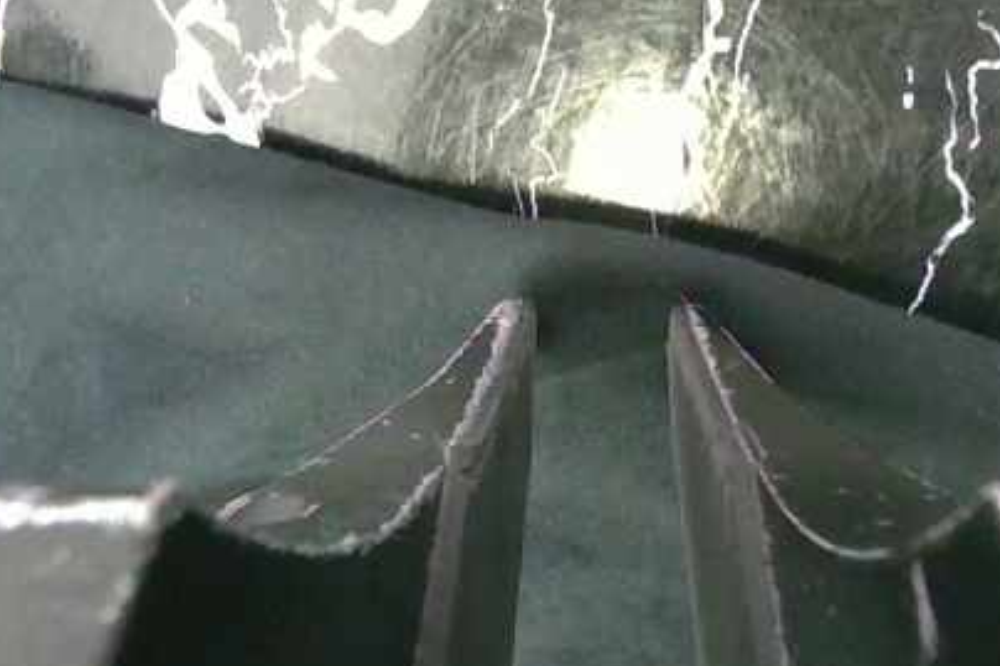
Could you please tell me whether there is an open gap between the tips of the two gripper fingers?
Yes, the tips of the two fingers are apart.
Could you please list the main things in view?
Gripper fingers, dark greenish cloth, dark white-veined surface
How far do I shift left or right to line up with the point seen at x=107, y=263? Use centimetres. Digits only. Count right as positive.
-10.3
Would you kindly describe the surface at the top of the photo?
It is a dark, shiny surface with white, marble-like veins and a bright reflection.
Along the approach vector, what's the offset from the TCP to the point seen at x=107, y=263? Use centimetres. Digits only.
3.8
